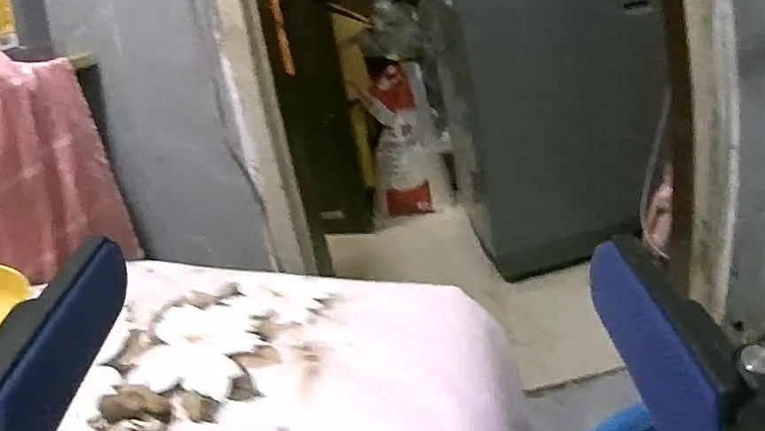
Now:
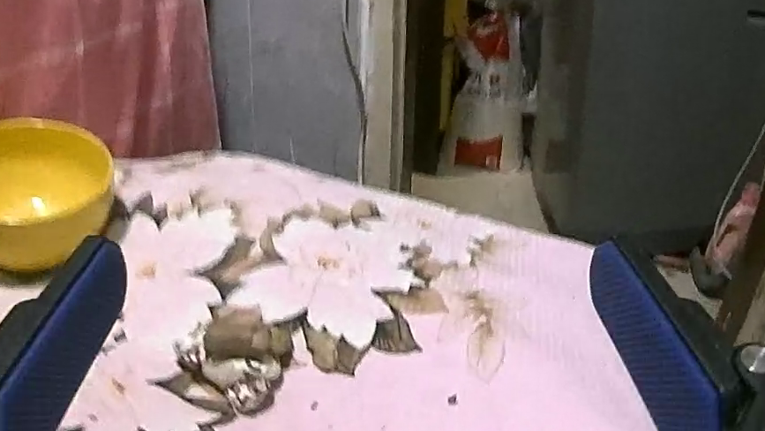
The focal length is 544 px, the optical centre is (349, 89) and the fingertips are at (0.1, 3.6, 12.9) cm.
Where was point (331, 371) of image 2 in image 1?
[199, 421]
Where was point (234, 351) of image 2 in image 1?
[125, 415]
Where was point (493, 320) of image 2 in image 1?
[321, 364]
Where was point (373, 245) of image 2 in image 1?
[229, 318]
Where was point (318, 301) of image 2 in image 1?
[188, 370]
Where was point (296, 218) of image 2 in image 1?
[173, 307]
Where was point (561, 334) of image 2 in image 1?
[378, 367]
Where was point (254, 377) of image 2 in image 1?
out of view
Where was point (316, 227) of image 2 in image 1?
[187, 312]
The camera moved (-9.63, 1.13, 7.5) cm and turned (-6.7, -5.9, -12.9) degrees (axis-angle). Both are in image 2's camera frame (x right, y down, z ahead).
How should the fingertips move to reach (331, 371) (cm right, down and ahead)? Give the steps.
Match in image 1: (199, 421)
Lens distortion: too large to triangulate
Estimated depth ≈ 24.8 cm
Right of the camera ≈ -0.9 cm
Down from the camera ≈ 14.2 cm
From the fingertips = (right, down, depth) − fingertips = (-0.9, 14.2, 24.8) − (0.1, 3.6, 12.9) = (-1.0, 10.6, 11.9) cm
Between the fingers? no
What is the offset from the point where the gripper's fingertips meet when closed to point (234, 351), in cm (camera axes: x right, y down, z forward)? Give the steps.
Match in image 1: (125, 415)
Lens distortion: too large to triangulate
Estimated depth ≈ 23.2 cm
Right of the camera ≈ -5.5 cm
Down from the camera ≈ 12.4 cm
From the fingertips = (right, down, depth) − fingertips = (-5.5, 12.4, 23.2) − (0.1, 3.6, 12.9) = (-5.6, 8.8, 10.3) cm
Between the fingers? no
